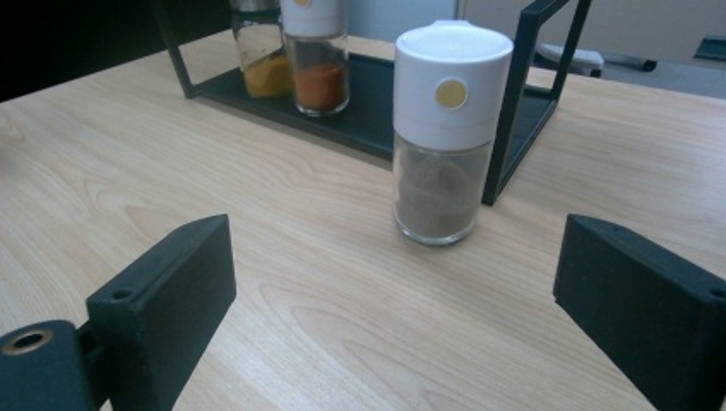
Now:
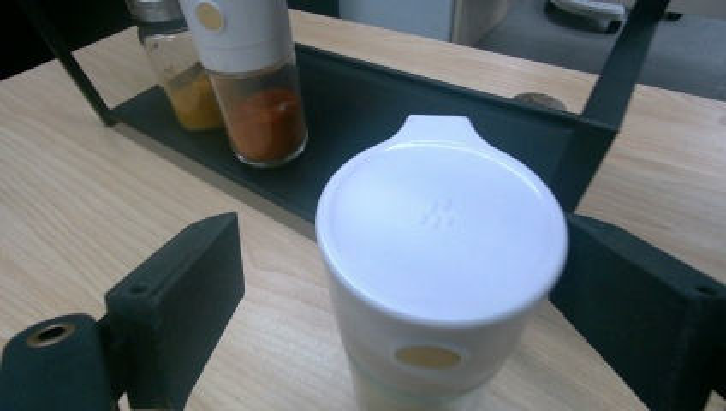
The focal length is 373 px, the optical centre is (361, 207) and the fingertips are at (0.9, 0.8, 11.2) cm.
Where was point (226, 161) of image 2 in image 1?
[288, 113]
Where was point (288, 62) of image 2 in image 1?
[344, 35]
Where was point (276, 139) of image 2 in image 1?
[329, 93]
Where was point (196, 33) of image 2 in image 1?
[287, 9]
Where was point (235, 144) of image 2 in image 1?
[297, 97]
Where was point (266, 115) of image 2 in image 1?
[324, 74]
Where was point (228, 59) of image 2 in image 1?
[308, 26]
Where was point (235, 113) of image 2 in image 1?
[303, 71]
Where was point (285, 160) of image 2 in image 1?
[333, 111]
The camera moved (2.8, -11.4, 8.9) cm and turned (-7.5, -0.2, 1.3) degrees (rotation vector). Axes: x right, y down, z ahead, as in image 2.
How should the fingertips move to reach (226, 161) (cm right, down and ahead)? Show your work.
In image 1: (288, 113)
Lens distortion: small
Corrected for the turn = (288, 113) rotated by (7.5, 0.2, -1.3) degrees = (283, 61)
Disparity in y = 61 - 161 = -100 px
Pixels from centre = 61 - 207 = -146 px
Depth = (focal length * move down - pixels from centre * move ahead) / disparity = (373 * (-11.4) - (-146) * 8.9) / (-100) = (-4252.2 - (-1299.4)) / (-100) = -2952.8 / (-100) = 29.5 cm
Right of the camera = (x - centre x) * depth / focal length = (226 - 361) * 29.5 / 373 = -10.7 cm
Down from the camera = (y - centre y) * depth / focal length = (161 - 207) * 29.5 / 373 = -3.6 cm
Offset = (right, down, depth) - fingertips = (-10.7, -3.6, 29.5) - (0.9, 0.8, 11.2) = (-11.6, -4.4, 18.3) cm
Between the fingers? no
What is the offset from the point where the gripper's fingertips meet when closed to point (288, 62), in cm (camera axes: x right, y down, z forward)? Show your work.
In image 1: (344, 35)
Lens distortion: small
Corrected for the turn = (344, 35) rotated by (7.5, 0.2, -1.3) degrees = (339, -28)
Disparity in y = -28 - 62 = -90 px
Pixels from centre = -28 - 207 = -235 px
Depth = (focal length * move down - pixels from centre * move ahead) / disparity = (373 * (-11.4) - (-235) * 8.9) / (-90) = (-4252.2 - (-2091.5)) / (-90) = -2160.7 / (-90) = 24.0 cm
Right of the camera = (x - centre x) * depth / focal length = (288 - 361) * 24.0 / 373 = -4.7 cm
Down from the camera = (y - centre y) * depth / focal length = (62 - 207) * 24.0 / 373 = -9.3 cm
Offset = (right, down, depth) - fingertips = (-4.7, -9.3, 24.0) - (0.9, 0.8, 11.2) = (-5.6, -10.1, 12.8) cm
Between the fingers? no
